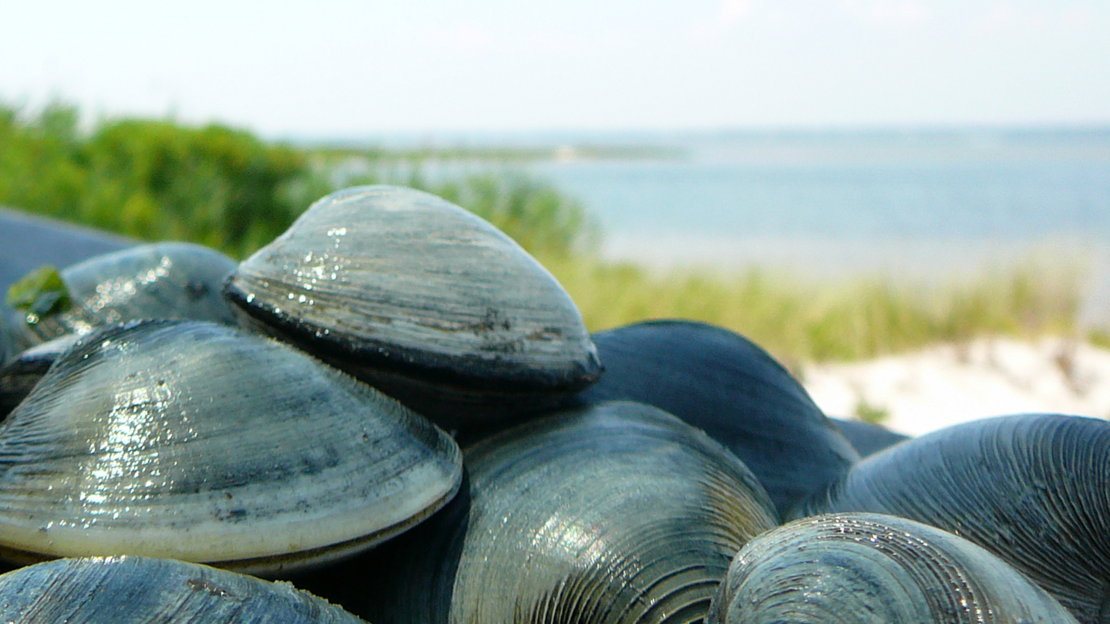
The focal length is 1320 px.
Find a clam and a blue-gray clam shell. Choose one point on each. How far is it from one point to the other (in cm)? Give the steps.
Clam: pixel (196, 454), depth ≈ 21.7 cm
Blue-gray clam shell: pixel (420, 305), depth ≈ 24.5 cm
Difference across the image ≈ 4.3 cm
Depth difference = 24.5 - 21.7 = 2.8 cm
Distance = √(difference across the image² + depth difference²) = √(4.3² + 2.8²) = 5.1 cm
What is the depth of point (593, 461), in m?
0.24
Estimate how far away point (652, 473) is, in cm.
23.4
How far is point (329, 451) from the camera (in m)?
0.22
